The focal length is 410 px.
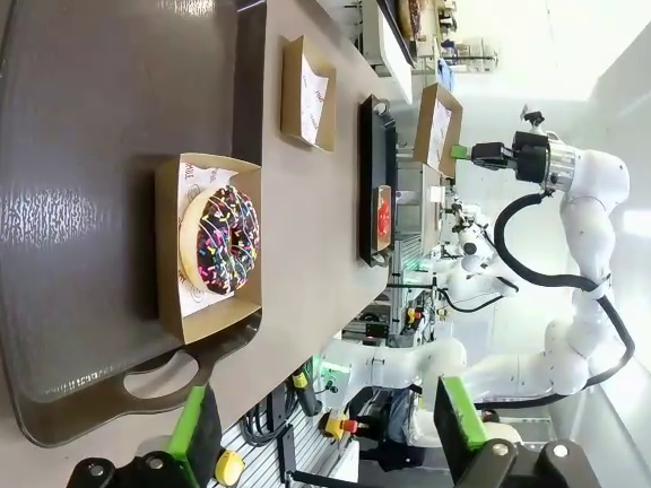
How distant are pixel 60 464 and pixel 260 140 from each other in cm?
34.6

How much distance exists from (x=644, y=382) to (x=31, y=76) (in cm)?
336.6

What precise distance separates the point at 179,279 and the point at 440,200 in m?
2.777

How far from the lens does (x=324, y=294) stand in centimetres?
69.1

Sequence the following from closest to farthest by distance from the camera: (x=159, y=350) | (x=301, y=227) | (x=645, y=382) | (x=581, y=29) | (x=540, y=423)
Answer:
(x=159, y=350) → (x=301, y=227) → (x=645, y=382) → (x=581, y=29) → (x=540, y=423)

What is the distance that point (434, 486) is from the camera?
323.3 cm

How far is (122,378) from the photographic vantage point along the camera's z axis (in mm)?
270

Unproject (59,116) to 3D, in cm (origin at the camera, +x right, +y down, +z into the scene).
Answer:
(-16.9, -8.2, 21.4)

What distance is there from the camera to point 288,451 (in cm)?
89.8

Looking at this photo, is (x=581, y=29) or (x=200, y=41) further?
(x=581, y=29)

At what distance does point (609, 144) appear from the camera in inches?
126.04

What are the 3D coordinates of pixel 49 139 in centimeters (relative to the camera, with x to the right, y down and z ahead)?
(-17.1, -6.6, 20.8)

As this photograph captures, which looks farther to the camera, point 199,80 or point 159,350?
point 199,80

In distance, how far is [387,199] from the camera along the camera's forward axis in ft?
3.099

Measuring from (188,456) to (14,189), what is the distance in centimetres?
19.3

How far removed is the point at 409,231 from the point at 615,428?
2.422m

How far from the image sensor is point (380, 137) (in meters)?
1.008

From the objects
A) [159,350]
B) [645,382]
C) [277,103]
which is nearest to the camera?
[159,350]

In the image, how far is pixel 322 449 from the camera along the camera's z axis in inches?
44.70

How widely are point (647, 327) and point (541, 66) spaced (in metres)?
3.058

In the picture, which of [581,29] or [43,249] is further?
[581,29]

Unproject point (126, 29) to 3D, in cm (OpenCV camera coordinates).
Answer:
(-15.1, -16.4, 25.6)

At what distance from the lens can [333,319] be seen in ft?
2.456
